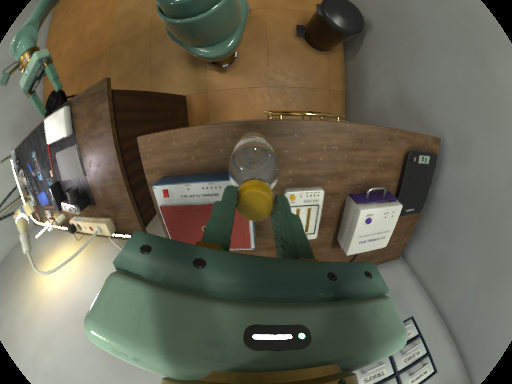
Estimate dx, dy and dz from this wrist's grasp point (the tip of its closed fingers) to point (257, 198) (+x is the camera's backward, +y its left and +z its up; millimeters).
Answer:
(13, -2, 2)

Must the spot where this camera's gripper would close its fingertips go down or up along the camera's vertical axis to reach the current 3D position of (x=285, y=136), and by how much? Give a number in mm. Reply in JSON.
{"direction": "up", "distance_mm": 124}

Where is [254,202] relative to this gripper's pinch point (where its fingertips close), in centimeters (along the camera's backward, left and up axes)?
(1.1, 0.0, -0.1)

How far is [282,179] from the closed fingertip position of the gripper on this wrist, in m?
0.261

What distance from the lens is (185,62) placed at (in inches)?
34.75

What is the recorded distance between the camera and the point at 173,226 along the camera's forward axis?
1.259 feet

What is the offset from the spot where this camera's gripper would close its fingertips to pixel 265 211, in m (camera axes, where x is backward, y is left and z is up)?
(0.007, -0.009, -0.009)

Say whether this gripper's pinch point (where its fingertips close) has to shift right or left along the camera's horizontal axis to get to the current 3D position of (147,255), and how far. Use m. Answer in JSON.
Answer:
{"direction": "left", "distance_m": 0.037}

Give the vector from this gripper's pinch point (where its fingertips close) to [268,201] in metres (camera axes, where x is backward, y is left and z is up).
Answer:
(0.012, -0.011, -0.001)

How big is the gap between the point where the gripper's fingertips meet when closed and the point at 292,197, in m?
0.255

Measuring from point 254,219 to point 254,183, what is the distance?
0.030m

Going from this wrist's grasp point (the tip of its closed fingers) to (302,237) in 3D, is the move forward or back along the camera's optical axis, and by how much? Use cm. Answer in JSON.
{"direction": "back", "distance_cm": 5.1}

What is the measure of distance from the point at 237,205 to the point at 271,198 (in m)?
0.028

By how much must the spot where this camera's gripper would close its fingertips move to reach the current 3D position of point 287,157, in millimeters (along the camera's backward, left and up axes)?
(-228, -70, 82)

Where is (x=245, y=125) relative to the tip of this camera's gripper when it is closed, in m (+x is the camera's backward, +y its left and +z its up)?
(-0.196, 0.021, 0.143)

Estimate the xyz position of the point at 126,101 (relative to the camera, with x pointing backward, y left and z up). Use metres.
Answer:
(-0.443, 0.444, 0.310)

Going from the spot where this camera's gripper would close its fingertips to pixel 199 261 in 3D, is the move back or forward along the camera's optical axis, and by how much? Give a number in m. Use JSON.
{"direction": "back", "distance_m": 0.097}

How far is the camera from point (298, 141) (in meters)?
0.364

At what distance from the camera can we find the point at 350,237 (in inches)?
15.96

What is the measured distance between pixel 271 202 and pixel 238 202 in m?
0.026
